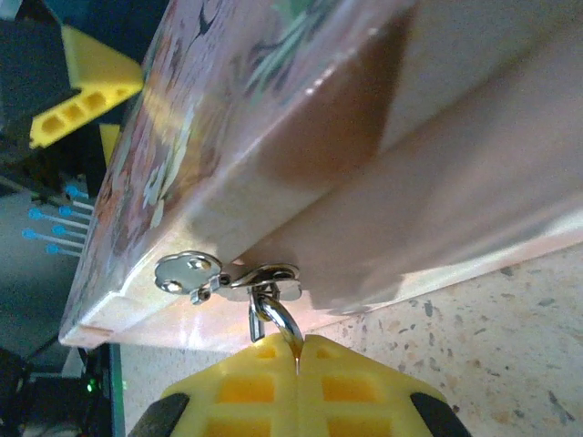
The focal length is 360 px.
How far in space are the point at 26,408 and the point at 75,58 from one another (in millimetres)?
346

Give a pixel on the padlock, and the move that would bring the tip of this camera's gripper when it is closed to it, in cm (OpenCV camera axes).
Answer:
[273, 319], offset (-0.6, -0.9, 0.1)

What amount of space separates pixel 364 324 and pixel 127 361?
327 millimetres

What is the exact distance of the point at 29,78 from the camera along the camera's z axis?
0.528 ft

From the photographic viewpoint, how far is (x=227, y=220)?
0.07 metres

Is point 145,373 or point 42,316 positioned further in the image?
point 42,316

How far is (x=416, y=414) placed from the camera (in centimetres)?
5.7

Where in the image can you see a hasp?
[264, 278]

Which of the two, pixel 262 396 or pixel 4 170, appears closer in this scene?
pixel 262 396

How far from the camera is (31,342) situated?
0.65 meters

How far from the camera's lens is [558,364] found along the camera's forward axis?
0.274 feet

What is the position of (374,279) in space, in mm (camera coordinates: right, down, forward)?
(25, 18, 110)

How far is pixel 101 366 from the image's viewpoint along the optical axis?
415 millimetres

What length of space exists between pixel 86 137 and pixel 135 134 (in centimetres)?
13.4

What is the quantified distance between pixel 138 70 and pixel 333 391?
18.5 cm

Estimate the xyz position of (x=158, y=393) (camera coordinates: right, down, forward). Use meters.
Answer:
(-0.104, 0.133, 0.275)

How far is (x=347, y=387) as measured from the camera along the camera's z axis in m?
0.07

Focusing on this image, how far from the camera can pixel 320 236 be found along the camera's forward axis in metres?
0.09
